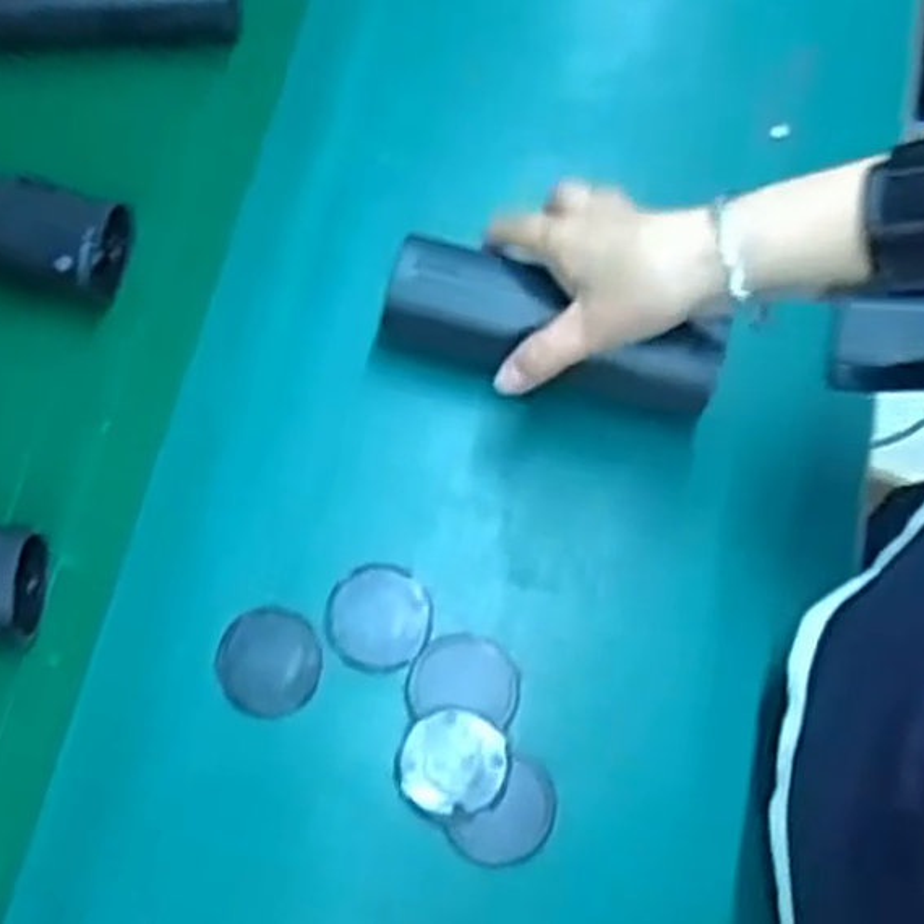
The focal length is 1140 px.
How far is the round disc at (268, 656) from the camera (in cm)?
53.8
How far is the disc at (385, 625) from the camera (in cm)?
54.3
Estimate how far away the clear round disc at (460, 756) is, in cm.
51.8
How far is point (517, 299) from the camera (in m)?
0.537
